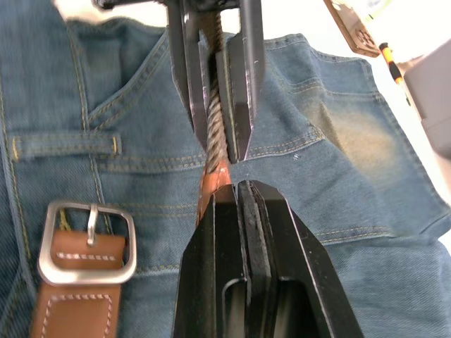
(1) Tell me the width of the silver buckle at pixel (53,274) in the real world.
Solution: 41 mm
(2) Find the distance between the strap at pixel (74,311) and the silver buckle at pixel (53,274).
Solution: 18 mm
